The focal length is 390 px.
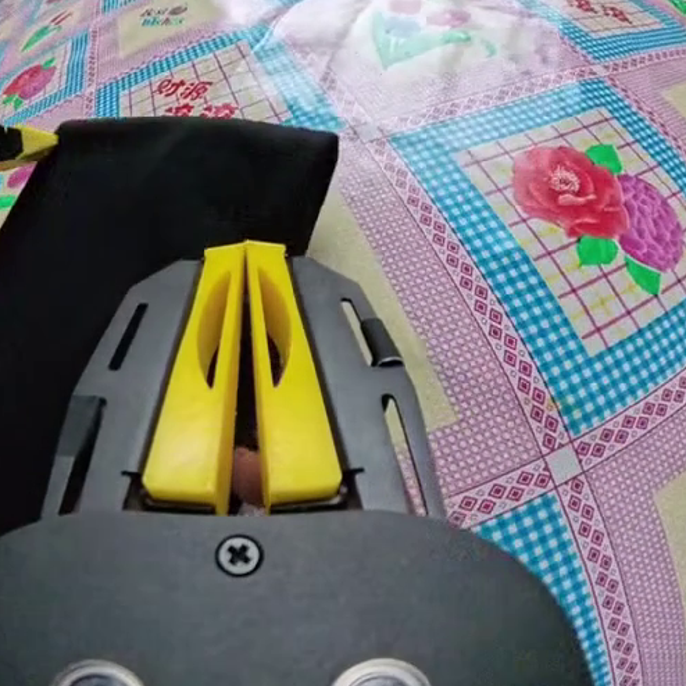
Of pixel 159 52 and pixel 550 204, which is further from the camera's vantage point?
pixel 159 52

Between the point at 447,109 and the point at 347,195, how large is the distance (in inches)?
4.83

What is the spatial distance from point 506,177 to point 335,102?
15.7 centimetres

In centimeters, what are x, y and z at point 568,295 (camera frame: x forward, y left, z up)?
(23.5, -14.6, 2.4)

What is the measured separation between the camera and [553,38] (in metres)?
0.307

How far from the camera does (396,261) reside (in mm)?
250

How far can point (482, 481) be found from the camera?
0.211 meters

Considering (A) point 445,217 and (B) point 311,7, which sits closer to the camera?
(A) point 445,217

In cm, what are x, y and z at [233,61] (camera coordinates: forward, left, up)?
(32.9, 10.3, 29.3)

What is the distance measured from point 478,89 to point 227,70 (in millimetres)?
252

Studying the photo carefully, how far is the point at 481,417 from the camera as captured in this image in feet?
0.723

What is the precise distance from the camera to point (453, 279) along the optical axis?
9.60 inches

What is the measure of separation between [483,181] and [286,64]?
0.744 feet

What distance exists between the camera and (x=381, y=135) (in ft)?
0.925

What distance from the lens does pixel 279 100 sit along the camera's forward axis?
30.4cm

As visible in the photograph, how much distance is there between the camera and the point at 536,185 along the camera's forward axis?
0.849 feet

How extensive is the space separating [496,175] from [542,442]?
18.0 cm

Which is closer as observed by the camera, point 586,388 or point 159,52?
point 586,388

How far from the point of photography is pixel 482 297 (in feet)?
0.785

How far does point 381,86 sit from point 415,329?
22.1 cm

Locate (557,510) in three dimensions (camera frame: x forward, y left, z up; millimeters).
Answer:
(202, -123, -96)
